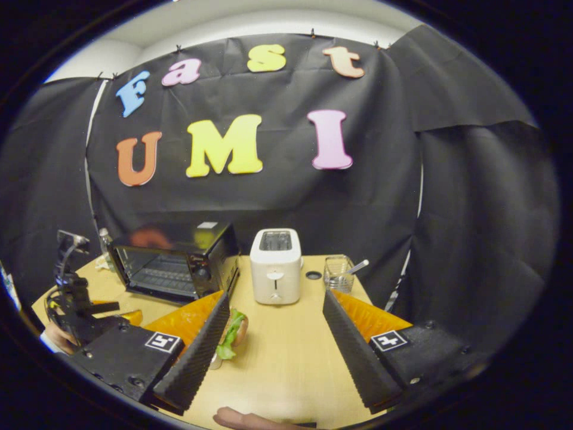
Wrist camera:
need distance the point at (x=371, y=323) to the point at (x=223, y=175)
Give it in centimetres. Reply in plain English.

From the point at (x=371, y=323) to the point at (x=223, y=175) it is 80.7 cm.

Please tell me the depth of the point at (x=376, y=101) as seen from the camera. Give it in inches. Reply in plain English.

The point at (x=376, y=101) sits 26.5 in from the camera.

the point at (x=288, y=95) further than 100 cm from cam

Nope

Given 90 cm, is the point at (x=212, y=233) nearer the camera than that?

Yep

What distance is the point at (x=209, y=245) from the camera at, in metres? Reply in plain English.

The camera is separated from the point at (x=209, y=245) by 0.395 m.

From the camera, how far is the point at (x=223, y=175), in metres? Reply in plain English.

Seen from the camera, the point at (x=223, y=175) lies at a depth of 0.776 m.

